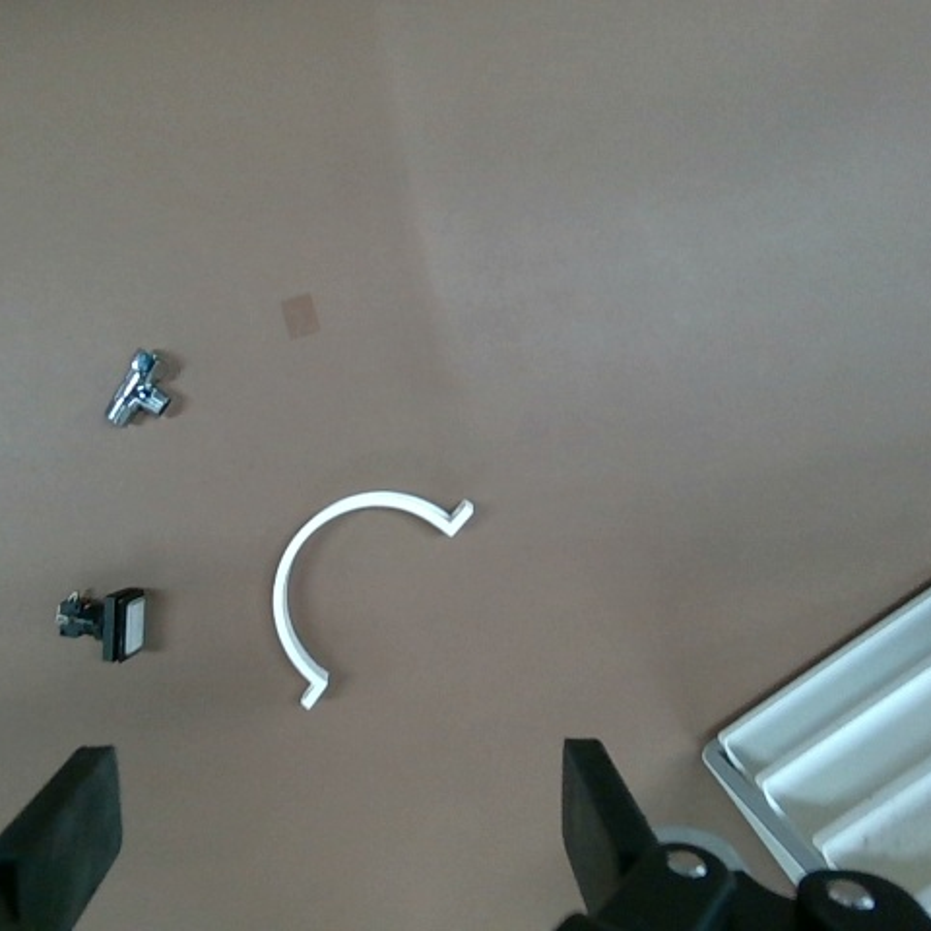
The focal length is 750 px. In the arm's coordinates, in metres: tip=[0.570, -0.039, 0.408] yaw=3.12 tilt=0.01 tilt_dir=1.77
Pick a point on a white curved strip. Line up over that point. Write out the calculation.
White curved strip: pixel (414, 505)
Spot straight below the gripper: (378, 505)
Gap right in the image ≈ 0.027 m
Gap up in the image ≈ 0.000 m
Image right, in the arm's axes = (cos(yaw), sin(yaw)) = (cos(3.12), sin(3.12)) = (-1.000, 0.022)
Image up, in the arm's axes = (-sin(yaw), cos(yaw)) = (-0.022, -1.000)
Move = gap right * image right + gap up * image up = 0.027 * (-1.000, 0.022) + 0.000 * (-0.022, -1.000) = (-0.027, 0.001) m
Target = tip + move = (0.570, -0.039) + (-0.027, 0.001) = (0.543, -0.038) m
Length of the move = sqrt((-0.027)^2 + 0.001^2) = 0.027 m
Already lined up (within 0.02 m)? 0.027 >= 0.02, so no
